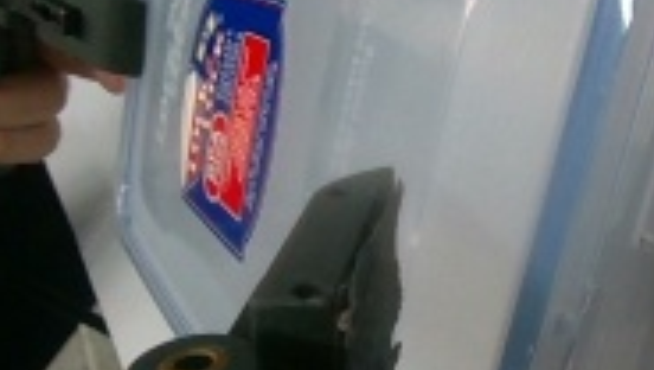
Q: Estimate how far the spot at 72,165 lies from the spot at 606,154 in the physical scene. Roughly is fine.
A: 46 cm.
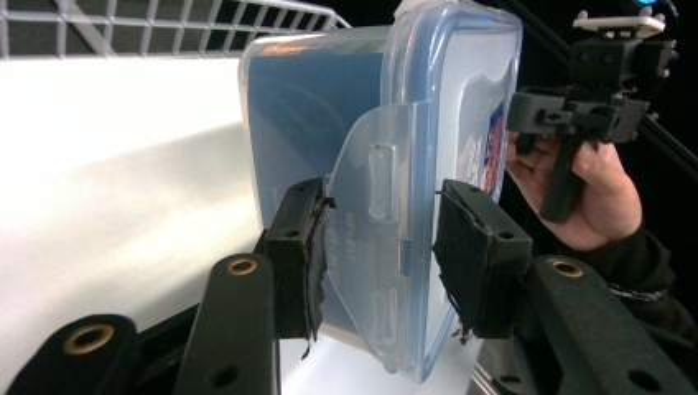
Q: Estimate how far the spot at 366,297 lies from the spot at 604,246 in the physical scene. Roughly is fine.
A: 29 cm.
